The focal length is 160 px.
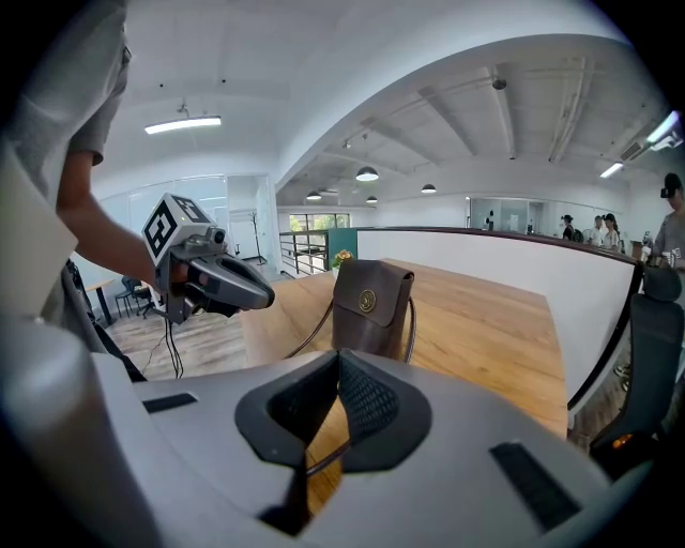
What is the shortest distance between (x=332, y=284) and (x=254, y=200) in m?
4.674

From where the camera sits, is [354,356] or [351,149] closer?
[354,356]

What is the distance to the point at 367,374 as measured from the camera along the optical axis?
76 millimetres

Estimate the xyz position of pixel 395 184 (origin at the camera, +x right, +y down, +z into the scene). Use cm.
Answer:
(199.4, -336.7, 575.1)

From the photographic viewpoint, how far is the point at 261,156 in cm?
295.5

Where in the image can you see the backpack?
(371, 308)

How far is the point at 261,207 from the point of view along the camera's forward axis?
12.494 ft

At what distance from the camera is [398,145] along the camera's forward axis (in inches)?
149.51

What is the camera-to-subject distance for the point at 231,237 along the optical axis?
122.01 inches

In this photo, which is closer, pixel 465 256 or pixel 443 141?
pixel 465 256

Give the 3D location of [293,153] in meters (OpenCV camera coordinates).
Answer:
(-0.898, -2.062, 2.415)

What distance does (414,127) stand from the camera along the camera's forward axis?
10.134ft

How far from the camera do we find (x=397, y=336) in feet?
0.856

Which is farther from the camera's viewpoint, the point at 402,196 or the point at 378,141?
the point at 402,196

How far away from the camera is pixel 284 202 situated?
16.875 ft

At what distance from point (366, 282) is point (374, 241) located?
3.651 ft

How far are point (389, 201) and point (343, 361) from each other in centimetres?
668.4

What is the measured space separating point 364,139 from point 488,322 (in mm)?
4802
